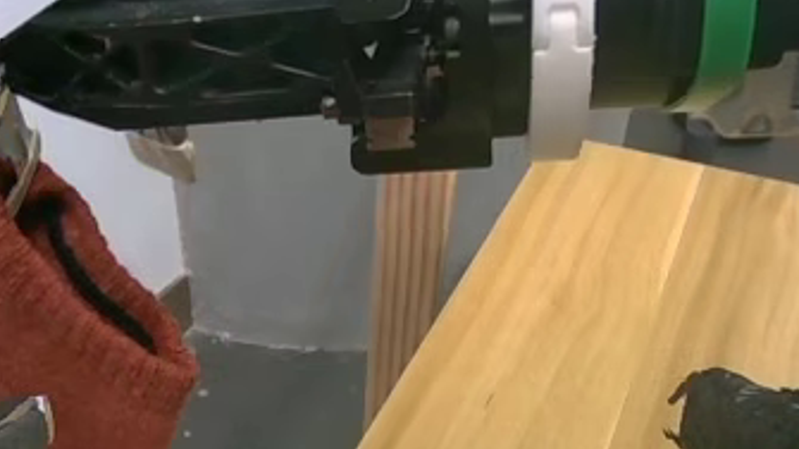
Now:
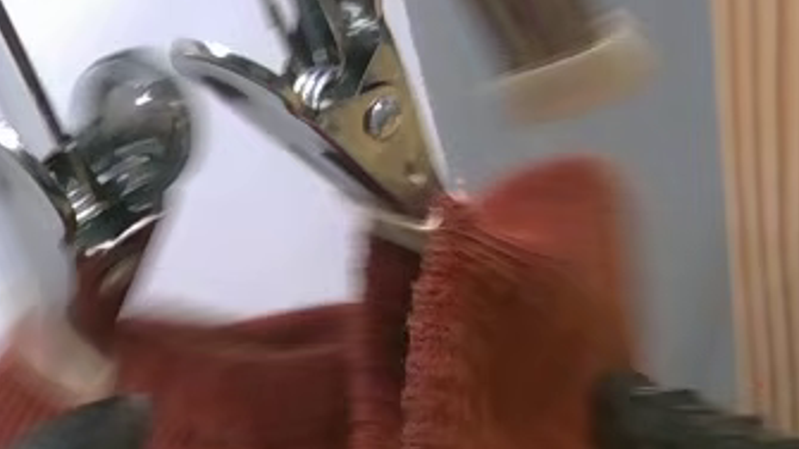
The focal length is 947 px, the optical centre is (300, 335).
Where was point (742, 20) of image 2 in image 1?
hidden
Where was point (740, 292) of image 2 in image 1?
[381, 207]
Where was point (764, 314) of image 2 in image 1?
[395, 225]
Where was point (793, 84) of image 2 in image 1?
hidden
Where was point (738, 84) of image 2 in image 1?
hidden
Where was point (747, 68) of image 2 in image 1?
hidden
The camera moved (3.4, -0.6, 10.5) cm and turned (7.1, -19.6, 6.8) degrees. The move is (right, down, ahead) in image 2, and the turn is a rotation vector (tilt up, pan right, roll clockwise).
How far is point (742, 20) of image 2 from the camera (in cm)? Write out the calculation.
Same point in image 1: hidden, so can't triangulate
Estimated depth ≈ 34.5 cm
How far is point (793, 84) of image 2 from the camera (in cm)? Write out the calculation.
Same point in image 1: hidden, so can't triangulate
Estimated depth ≈ 35.1 cm
